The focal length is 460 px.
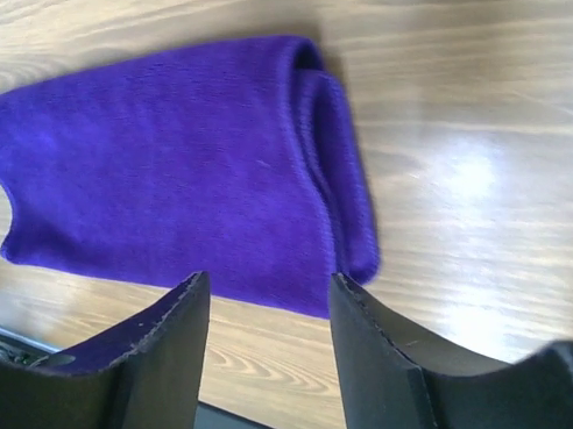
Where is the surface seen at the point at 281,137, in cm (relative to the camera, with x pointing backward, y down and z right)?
(-21.4, -3.6, -0.3)

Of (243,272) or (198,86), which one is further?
(243,272)

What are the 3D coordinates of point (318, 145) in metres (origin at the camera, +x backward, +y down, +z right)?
(-0.219, -0.032, 0.015)

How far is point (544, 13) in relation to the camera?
0.17 m

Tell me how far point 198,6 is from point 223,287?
163 mm

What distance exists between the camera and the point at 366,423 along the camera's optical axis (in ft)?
0.32

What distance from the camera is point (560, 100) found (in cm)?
17.5

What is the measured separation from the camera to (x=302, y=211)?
0.769ft

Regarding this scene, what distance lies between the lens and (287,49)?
0.20m

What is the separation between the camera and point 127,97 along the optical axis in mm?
247

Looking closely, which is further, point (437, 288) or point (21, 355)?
point (21, 355)

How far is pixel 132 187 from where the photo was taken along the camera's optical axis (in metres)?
0.29

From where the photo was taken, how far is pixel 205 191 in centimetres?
26.1

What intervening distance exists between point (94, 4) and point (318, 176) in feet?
0.54

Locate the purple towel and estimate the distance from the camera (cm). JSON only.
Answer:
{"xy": [167, 171], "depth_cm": 26.6}

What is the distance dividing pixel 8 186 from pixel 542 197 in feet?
1.20

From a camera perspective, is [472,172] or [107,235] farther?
[107,235]

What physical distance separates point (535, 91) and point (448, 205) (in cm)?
6.0
